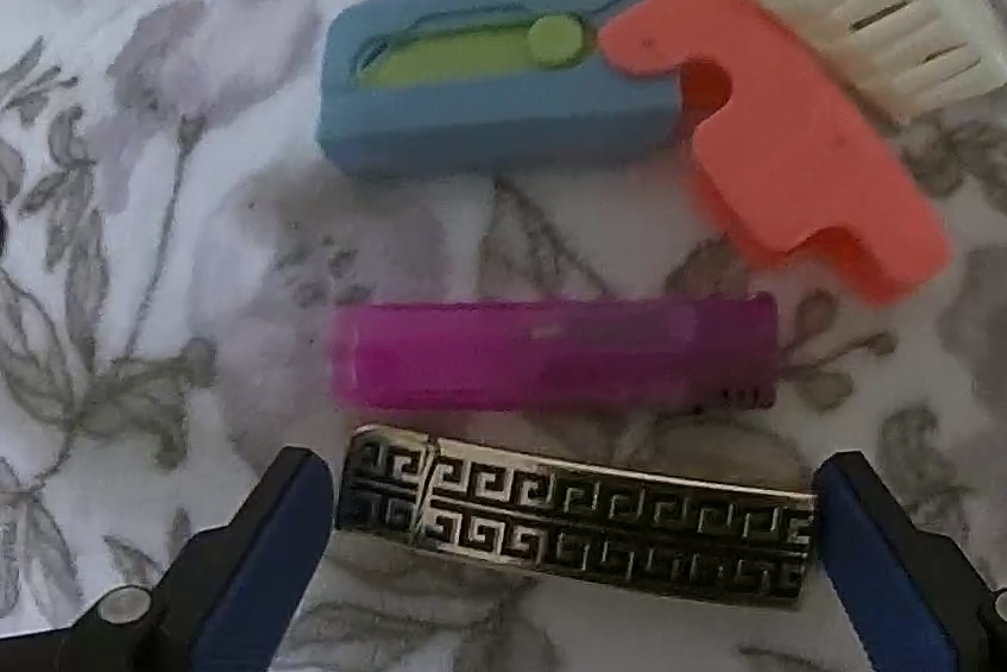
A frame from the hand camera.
If an outpainting tool extended the scene outward past the green slider, away from the orange clip @ (779, 152), which border would grow, left or right? -> left
If you're looking at the magenta lighter in the image and want to look at the orange clip @ (779, 152) next, which way do you shift your gaze, left or right? -> right
Suppose the gripper picks items starting from the bottom of the frame and working up. Which of the green slider or the magenta lighter does it pick first? -> the magenta lighter
Using top-left origin pixel coordinates, which of the green slider or the black-and-gold patterned bar clip @ (577, 533) has the maximum vertical coordinate? -> the black-and-gold patterned bar clip
